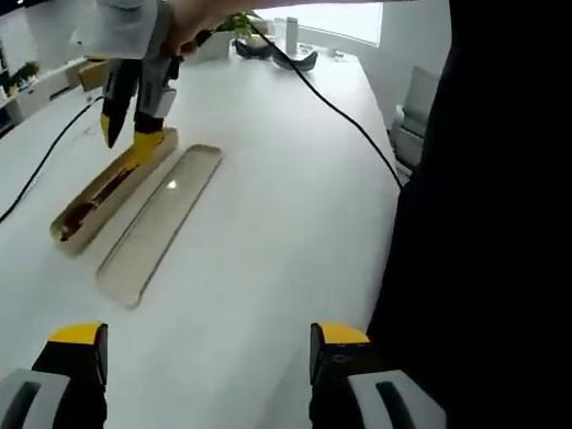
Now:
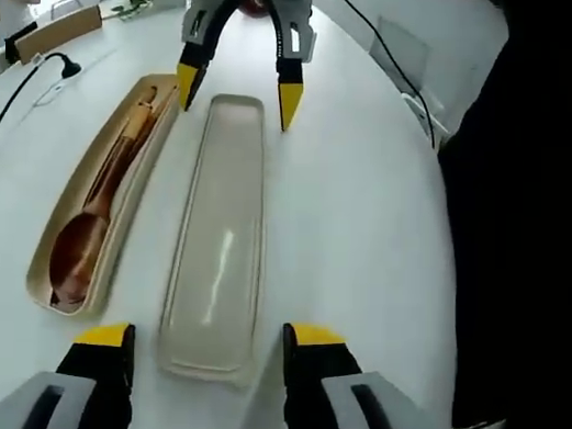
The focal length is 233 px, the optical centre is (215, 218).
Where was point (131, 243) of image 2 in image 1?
[107, 223]
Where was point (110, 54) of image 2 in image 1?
hidden
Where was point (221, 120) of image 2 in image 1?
[187, 161]
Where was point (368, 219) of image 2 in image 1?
[261, 237]
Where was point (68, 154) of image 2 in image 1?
[94, 171]
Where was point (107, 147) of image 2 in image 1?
[113, 171]
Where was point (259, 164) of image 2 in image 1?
[195, 192]
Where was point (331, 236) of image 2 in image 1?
[220, 241]
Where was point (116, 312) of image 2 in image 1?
[86, 254]
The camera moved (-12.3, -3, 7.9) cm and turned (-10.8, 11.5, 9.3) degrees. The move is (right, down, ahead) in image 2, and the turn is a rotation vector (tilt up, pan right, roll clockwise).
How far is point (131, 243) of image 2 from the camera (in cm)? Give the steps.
In image 1: (107, 223)
Lens distortion: too large to triangulate
Depth ≈ 14.5 cm
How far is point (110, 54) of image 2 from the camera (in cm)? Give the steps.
In image 1: hidden, so can't triangulate
Depth ≈ 32.4 cm
